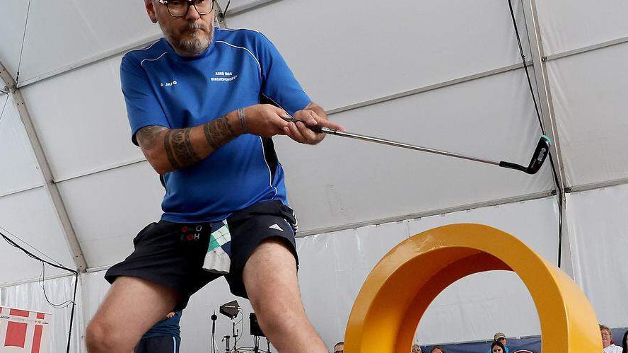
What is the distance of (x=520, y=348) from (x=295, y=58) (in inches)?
192

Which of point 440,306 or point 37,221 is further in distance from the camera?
point 37,221

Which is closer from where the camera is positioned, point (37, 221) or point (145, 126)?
point (145, 126)

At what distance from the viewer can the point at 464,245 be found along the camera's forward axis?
1507 millimetres

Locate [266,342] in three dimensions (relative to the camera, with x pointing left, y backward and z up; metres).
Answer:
(0.70, -10.04, -2.47)

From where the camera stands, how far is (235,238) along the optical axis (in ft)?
5.68

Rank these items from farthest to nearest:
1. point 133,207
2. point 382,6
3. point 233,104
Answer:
point 133,207
point 382,6
point 233,104

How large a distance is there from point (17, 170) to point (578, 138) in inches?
357

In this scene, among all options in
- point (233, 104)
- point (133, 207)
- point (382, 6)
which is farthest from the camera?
point (133, 207)

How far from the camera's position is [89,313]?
1193 centimetres

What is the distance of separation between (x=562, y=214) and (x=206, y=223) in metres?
7.92

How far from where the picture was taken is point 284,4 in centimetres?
896

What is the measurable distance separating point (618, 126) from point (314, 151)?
412cm

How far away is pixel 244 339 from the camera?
10.5m

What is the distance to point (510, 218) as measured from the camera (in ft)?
30.0

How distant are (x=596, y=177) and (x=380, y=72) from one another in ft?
10.5

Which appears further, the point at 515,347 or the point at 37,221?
the point at 37,221

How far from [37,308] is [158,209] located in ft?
11.1

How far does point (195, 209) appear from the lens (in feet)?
6.02

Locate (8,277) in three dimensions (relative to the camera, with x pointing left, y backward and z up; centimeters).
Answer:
(575, -1286, -190)

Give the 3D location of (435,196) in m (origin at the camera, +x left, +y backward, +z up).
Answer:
(-1.73, -9.54, -0.28)

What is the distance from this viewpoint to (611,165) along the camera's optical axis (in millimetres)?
8696

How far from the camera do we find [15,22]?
1037 cm
